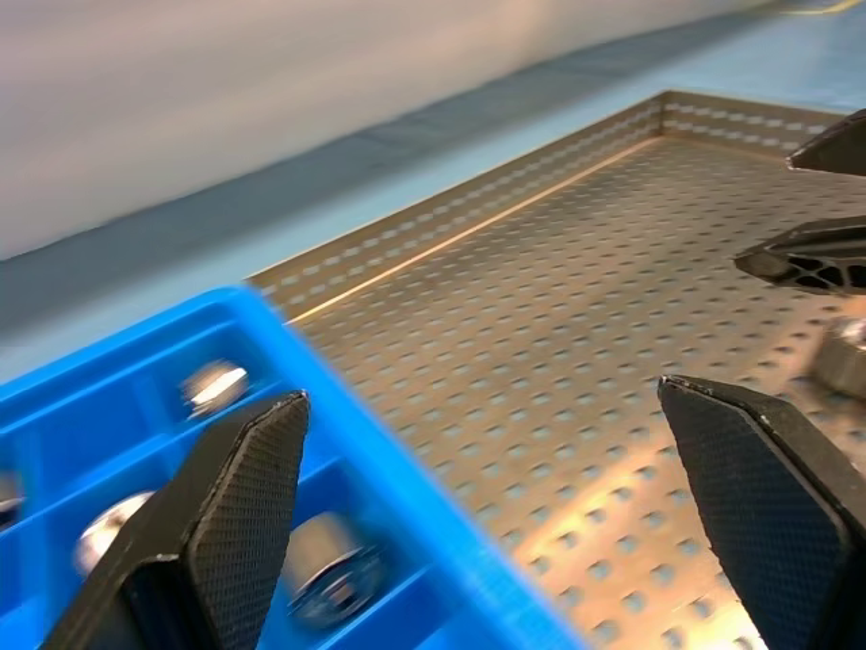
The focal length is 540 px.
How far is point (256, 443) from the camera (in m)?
0.079
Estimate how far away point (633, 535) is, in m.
0.202
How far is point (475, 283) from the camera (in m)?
0.342
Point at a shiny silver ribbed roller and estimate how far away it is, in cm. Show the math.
Location: (840, 359)
Opposite edges: (838, 318), (838, 390)
Apparent size = 390 - 318 = 72 px
Physical size ≈ 3.3 cm
Distance = focal length * physical size / apparent size = 540 * 3.3 / 72 = 24.8 cm
